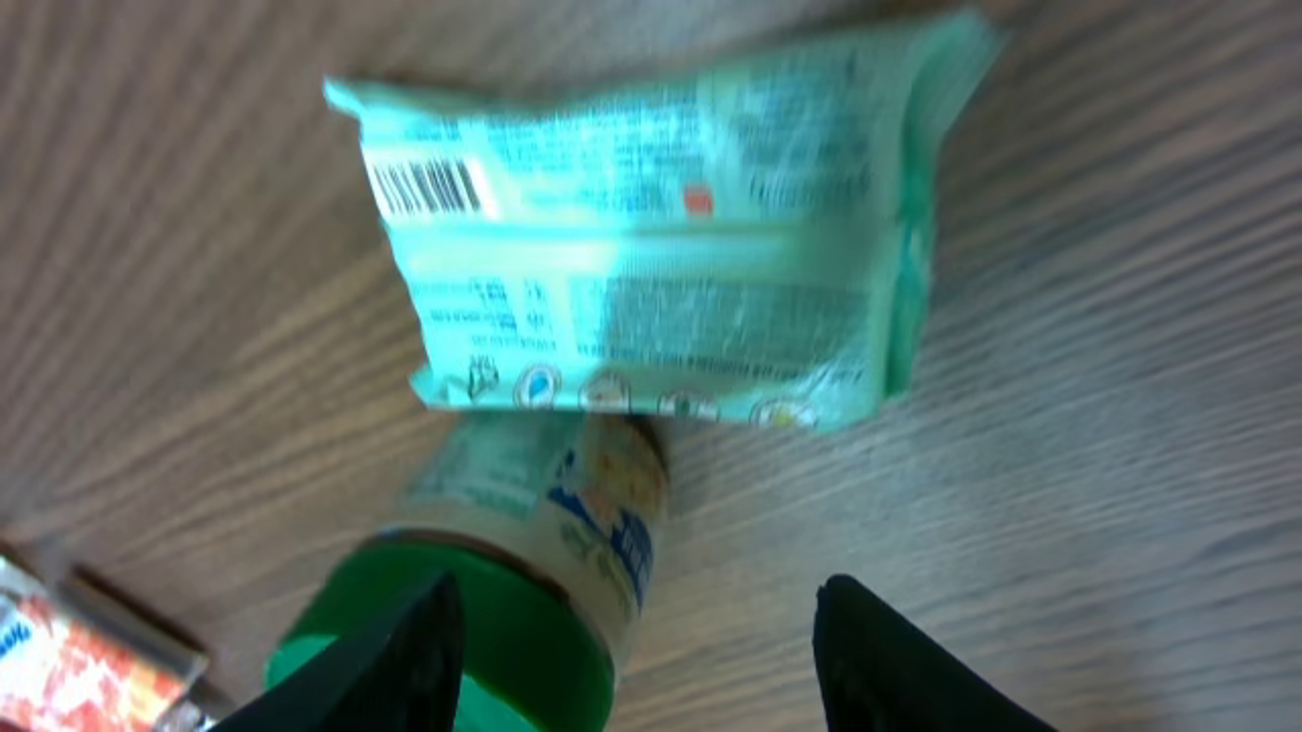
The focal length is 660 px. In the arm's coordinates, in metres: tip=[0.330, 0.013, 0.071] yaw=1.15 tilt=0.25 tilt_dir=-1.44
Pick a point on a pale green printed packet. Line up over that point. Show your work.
Pale green printed packet: at (662, 234)
Where the gripper would land: (696, 415)
Error right in the image: about -0.009 m
Error up in the image: about 0.035 m
Image right, in the arm's axes = (cos(yaw), sin(yaw)) = (cos(1.15), sin(1.15)) = (0.408, 0.913)
Image up, in the arm's axes = (-sin(yaw), cos(yaw)) = (-0.913, 0.408)
Move = error right * image right + error up * image up = -0.009 * (0.408, 0.913) + 0.035 * (-0.913, 0.408) = (-0.036, 0.006) m
Target = tip + move = (0.330, 0.013) + (-0.036, 0.006) = (0.294, 0.019) m
Distance to move = sqrt((-0.036)^2 + 0.006^2) = 0.036 m
Already lined up (within 0.02 m)? 0.036 >= 0.02, so no
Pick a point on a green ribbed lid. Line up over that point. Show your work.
Green ribbed lid: at (536, 680)
Where the gripper would land: (696, 415)
Error right in the image: about -0.020 m
Error up in the image: about -0.027 m
Image right, in the arm's axes = (cos(yaw), sin(yaw)) = (cos(1.15), sin(1.15)) = (0.408, 0.913)
Image up, in the arm's axes = (-sin(yaw), cos(yaw)) = (-0.913, 0.408)
Move = error right * image right + error up * image up = -0.020 * (0.408, 0.913) + (-0.027) * (-0.913, 0.408) = (0.016, -0.029) m
Target = tip + move = (0.330, 0.013) + (0.016, -0.029) = (0.346, -0.016) m
Distance to move = sqrt(0.016^2 + (-0.029)^2) = 0.033 m
Already lined up (within 0.02 m)? 0.033 >= 0.02, so no
